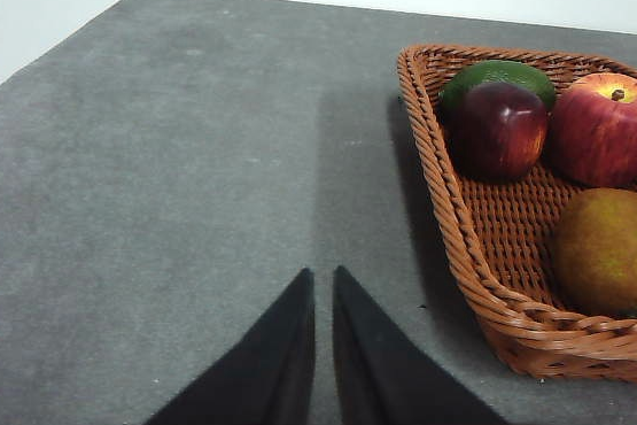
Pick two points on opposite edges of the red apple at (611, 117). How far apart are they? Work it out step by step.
Physical size ≈ 7.8 cm
Edges: (585, 183), (628, 76)
Size in pixels = sqrt((628 - 585)^2 + (183 - 76)^2) = 115 px
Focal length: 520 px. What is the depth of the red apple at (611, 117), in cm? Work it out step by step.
Distance from the camera = focal length * physical size / size in pixels = 520 * 7.8 / 115 = 35.3 cm
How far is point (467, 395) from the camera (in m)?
0.073
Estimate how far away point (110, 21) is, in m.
0.593
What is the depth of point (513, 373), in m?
0.243
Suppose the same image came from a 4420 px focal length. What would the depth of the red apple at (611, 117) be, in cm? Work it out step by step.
Distance from the camera = focal length * physical size / size in pixels = 4420 * 7.8 / 115 = 299.8 cm
